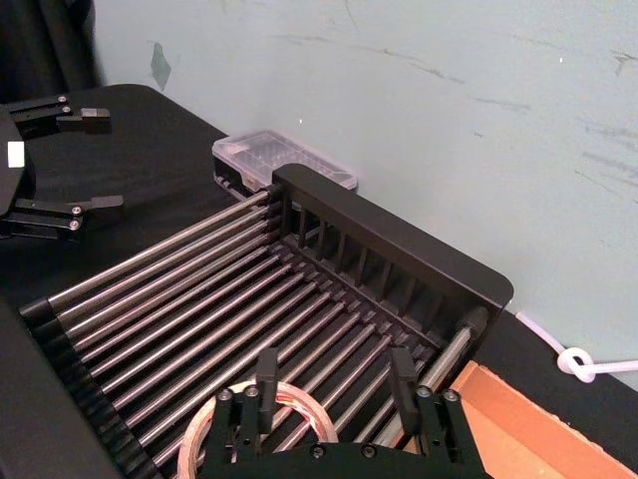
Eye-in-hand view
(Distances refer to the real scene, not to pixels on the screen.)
Measure point x=563, y=150 to point x=603, y=41, straight line.
Answer:
6.8 cm
Check if point x=364, y=121 is closer to camera than point x=161, y=346. Return a boolean.
Answer:
False
is point x=253, y=152 nearer to camera compared to point x=603, y=41
Return a boolean.
Answer:
False
Point x=563, y=150 or point x=538, y=361, which one's closer?
Answer:
Point x=563, y=150
Not the pixel distance, the real one: how far is point x=387, y=329 from point x=161, y=346?
Answer:
17.5 cm
